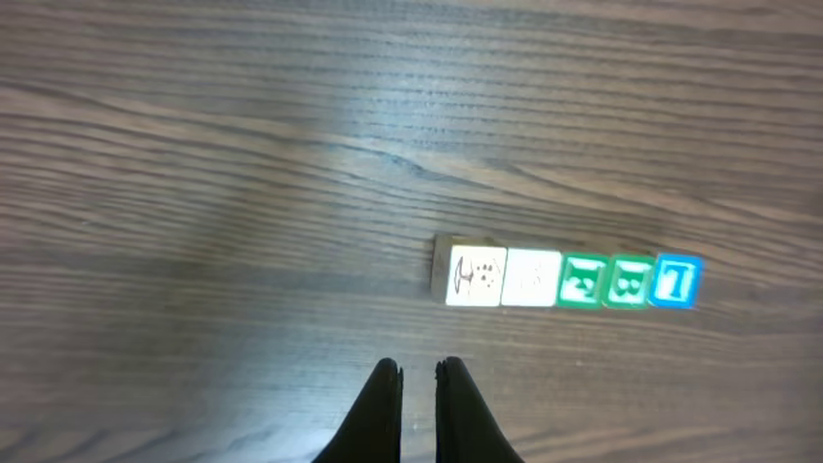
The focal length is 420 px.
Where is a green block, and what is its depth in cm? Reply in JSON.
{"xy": [584, 265], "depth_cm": 22.1}
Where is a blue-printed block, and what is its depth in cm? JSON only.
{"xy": [678, 272], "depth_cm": 23.6}
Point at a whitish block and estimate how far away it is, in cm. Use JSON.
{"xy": [533, 265], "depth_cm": 21.4}
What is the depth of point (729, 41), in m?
0.253
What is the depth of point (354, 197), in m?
0.218
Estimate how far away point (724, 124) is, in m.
0.262
